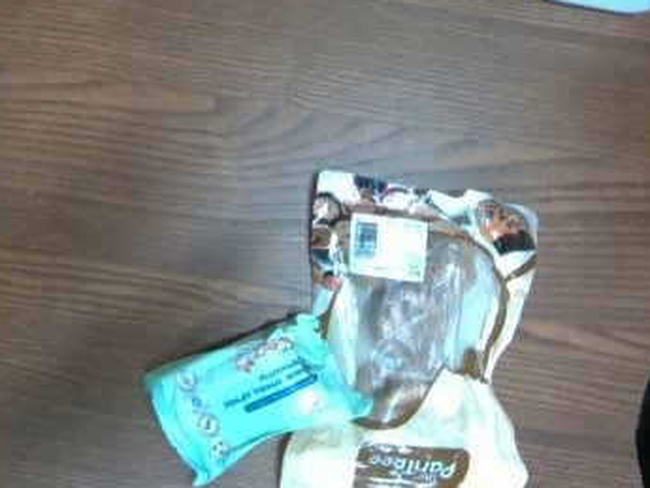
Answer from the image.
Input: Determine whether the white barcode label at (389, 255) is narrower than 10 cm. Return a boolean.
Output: true
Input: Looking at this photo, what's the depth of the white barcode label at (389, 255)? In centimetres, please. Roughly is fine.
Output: 40 cm from the camera.
